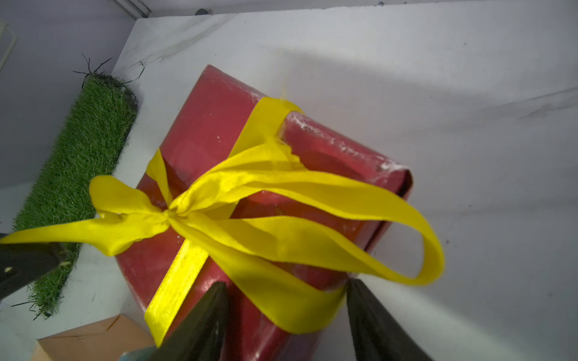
Which way to the dark red gift box at (206, 125) from the tool tip, left or right? left
Is the yellow ribbon bow at (169, 215) rightward of where the gripper currently is? True or false? false
How far does the camera sit from the dark red gift box at (206, 125)? about 119 millimetres
Does the TCP fall short of the yellow ribbon bow at (169, 215) after 30 millimetres along its heading? True or false? false
